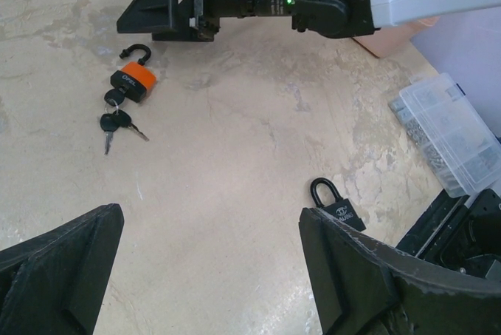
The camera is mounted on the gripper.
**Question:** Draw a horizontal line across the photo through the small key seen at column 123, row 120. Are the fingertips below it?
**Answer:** yes

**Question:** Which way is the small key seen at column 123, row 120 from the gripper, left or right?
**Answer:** left

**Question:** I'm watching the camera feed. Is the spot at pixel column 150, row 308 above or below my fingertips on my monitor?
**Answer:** below

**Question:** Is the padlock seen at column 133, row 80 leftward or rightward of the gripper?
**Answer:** left

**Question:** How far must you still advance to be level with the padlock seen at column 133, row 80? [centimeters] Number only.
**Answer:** 26.4

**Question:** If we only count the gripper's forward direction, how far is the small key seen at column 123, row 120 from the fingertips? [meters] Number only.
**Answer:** 0.221

